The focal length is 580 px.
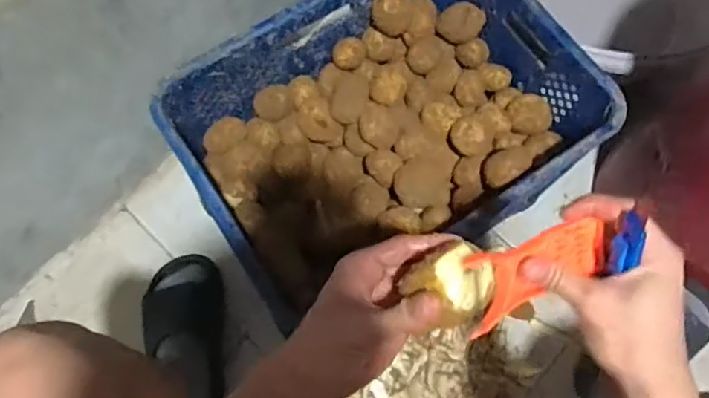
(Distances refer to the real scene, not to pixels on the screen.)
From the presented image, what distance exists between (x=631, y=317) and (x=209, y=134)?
60.3cm

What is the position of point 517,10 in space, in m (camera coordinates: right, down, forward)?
(0.221, -0.256, 0.788)

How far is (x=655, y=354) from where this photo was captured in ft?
1.18

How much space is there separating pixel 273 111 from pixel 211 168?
0.12 meters

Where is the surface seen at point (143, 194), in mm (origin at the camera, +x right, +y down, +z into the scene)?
(-339, -8, 938)

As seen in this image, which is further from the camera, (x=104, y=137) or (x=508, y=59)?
(x=508, y=59)

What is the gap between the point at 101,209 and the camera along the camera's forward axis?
91.1 cm

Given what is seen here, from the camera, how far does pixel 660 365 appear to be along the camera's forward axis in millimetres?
358

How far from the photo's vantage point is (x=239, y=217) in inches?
29.71

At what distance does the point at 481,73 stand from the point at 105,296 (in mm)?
656

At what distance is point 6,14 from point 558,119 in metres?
0.70

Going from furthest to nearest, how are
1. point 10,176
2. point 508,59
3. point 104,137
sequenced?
point 508,59
point 104,137
point 10,176

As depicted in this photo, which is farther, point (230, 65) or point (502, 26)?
point (502, 26)

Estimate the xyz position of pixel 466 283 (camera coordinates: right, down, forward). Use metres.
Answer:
(0.070, 0.053, 0.364)

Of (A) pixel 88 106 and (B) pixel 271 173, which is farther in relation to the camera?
(B) pixel 271 173

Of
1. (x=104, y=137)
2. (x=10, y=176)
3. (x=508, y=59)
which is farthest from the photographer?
(x=508, y=59)

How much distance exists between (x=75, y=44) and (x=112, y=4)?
0.06 meters

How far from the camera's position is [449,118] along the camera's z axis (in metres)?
0.80

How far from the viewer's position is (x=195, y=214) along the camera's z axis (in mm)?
899

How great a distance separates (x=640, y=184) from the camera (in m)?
0.89

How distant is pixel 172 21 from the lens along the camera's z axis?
0.73m

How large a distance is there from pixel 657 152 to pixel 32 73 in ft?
2.68

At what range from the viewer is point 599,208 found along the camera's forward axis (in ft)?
1.26
